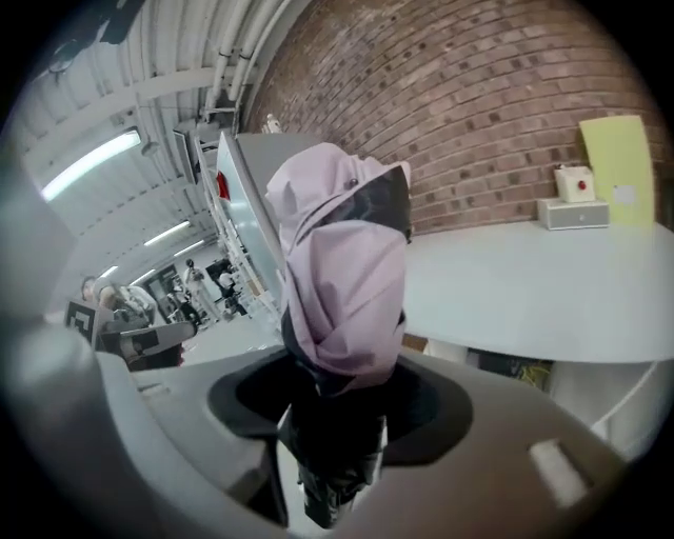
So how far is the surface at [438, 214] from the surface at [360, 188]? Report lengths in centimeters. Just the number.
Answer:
74.0
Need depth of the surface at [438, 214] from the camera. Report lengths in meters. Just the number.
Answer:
0.628
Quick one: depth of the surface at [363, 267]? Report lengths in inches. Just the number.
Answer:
2.6
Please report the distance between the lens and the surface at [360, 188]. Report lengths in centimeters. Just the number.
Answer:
7.2
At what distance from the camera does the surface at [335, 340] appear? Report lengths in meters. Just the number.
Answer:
0.065
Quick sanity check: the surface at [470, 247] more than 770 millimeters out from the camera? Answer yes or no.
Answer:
No.
